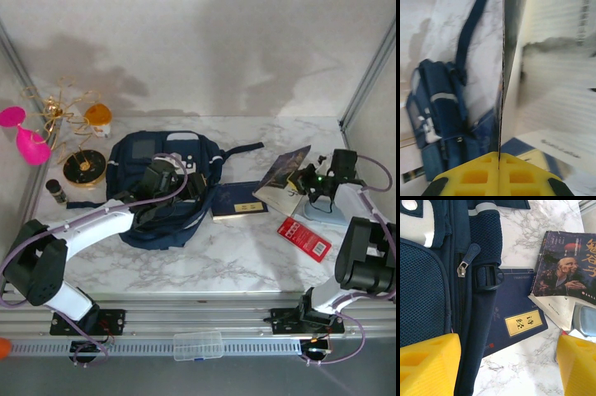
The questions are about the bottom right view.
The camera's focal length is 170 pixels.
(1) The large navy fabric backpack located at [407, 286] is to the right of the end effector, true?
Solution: Nope
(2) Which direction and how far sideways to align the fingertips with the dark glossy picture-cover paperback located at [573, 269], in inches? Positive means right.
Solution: 5
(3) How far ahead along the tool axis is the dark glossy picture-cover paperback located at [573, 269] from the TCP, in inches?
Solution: 10
